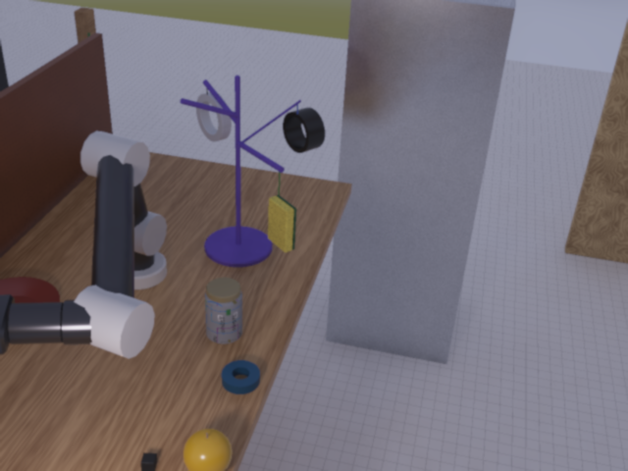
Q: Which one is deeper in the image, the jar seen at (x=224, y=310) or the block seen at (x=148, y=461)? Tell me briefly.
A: Farther: the jar
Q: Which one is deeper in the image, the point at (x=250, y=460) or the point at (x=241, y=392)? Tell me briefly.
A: Farther: the point at (x=250, y=460)
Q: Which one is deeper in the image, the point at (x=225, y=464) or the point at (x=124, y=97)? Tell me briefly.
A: Farther: the point at (x=124, y=97)
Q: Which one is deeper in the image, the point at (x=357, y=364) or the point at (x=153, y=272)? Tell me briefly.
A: Farther: the point at (x=357, y=364)
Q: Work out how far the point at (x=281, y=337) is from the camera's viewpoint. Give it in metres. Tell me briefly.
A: The depth is 1.50 m.
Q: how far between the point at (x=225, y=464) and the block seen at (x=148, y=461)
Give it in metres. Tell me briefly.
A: About 0.13 m apart.
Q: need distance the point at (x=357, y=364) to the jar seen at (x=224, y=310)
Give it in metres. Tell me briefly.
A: About 1.26 m.
